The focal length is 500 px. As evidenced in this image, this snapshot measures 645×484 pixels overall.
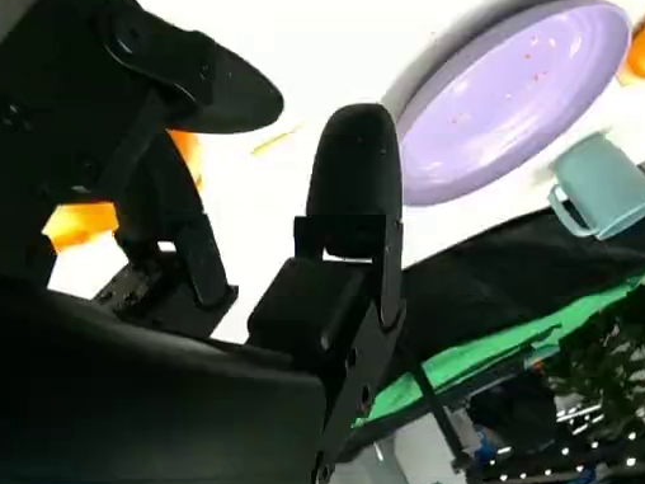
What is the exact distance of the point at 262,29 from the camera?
231mm

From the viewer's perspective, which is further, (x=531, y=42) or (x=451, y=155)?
(x=451, y=155)

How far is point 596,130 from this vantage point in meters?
0.53

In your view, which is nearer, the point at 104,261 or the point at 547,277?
the point at 104,261

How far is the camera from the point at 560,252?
1057 mm

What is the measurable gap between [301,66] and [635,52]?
28.7 centimetres

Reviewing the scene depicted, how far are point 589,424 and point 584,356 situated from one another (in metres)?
0.76

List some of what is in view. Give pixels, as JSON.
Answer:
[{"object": "roll", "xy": [83, 220]}]

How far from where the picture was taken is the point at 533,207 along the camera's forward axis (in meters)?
0.67

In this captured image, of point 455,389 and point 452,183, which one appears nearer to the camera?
point 452,183

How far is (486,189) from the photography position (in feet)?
1.75

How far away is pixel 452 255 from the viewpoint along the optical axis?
104.0cm

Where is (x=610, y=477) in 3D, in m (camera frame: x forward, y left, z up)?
(4.444, -2.678, -2.194)

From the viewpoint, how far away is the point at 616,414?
3857 millimetres

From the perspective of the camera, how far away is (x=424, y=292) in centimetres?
99.7

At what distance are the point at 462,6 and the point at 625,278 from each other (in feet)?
3.21

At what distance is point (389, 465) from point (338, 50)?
171.0cm

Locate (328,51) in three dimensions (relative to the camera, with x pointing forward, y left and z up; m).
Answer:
(0.260, -0.003, 0.098)
